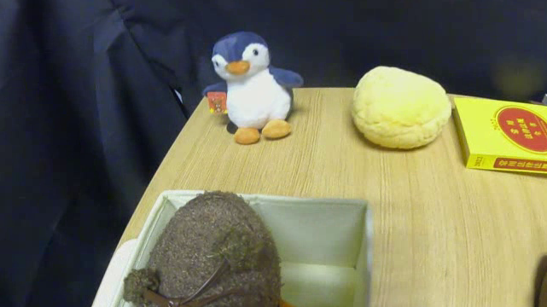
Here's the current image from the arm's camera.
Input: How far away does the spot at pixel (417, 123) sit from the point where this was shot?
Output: 38.3cm
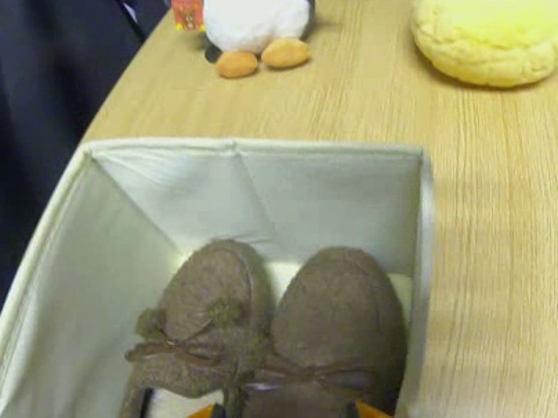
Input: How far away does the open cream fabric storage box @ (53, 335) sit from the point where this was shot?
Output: 21.8cm
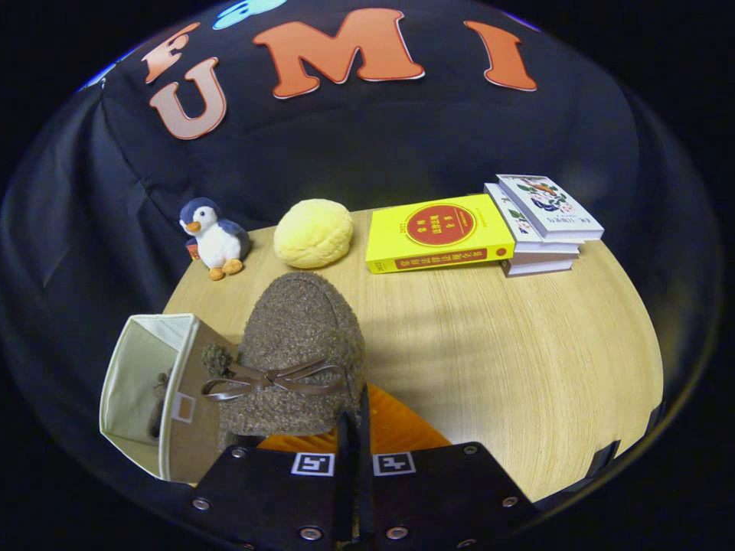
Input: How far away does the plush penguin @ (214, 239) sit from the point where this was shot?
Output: 50.9cm
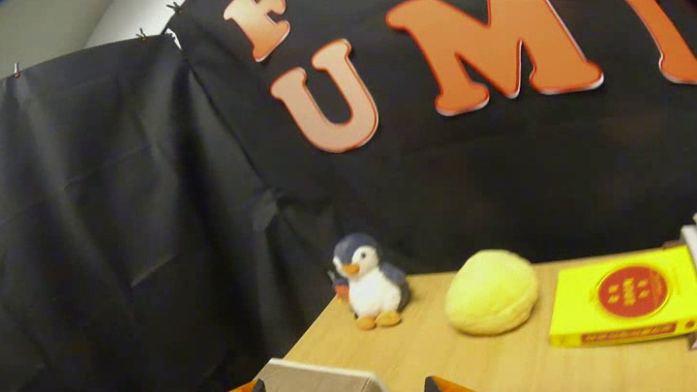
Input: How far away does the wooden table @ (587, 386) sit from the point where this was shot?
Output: 26.7cm
